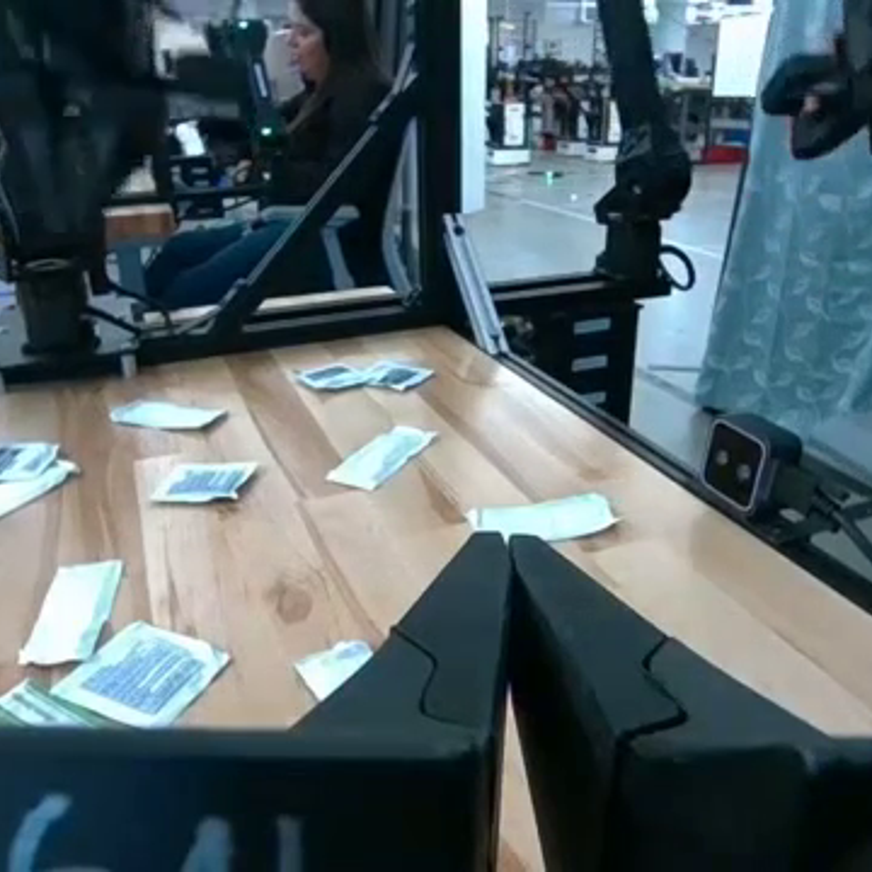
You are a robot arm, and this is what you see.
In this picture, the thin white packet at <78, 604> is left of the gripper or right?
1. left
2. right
1
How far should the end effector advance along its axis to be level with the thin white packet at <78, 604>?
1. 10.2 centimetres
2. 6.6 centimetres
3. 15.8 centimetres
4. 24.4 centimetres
4
